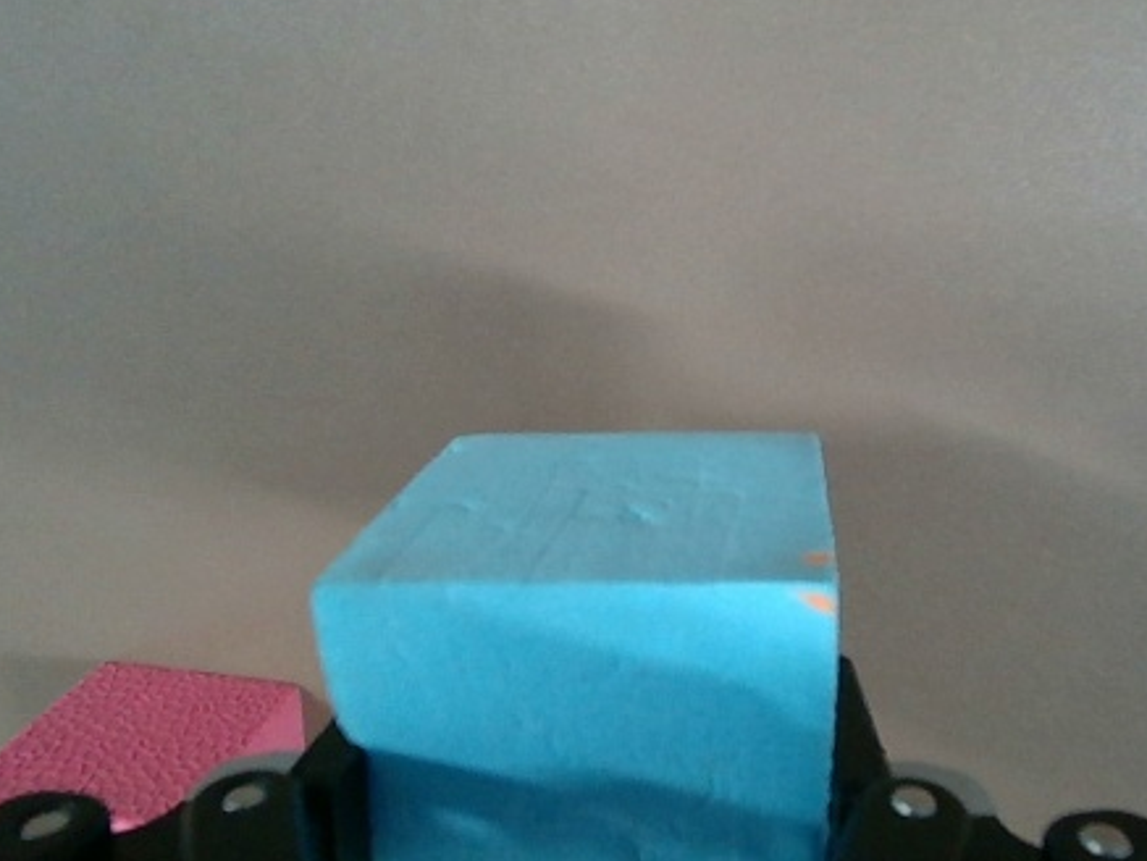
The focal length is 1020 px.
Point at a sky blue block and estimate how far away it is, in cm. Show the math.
Position in the image: (576, 636)
Opposite edges: (334, 699), (833, 699)
Size in pixels = 833 - 334 = 499 px
Physical size: about 5.9 cm
Depth = focal length * physical size / size in pixels = 1020 * 5.9 / 499 = 12.1 cm
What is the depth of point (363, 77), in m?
0.24
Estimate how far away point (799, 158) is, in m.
0.23
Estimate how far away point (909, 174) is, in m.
0.23
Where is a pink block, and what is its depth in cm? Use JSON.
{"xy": [137, 731], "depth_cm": 26.3}
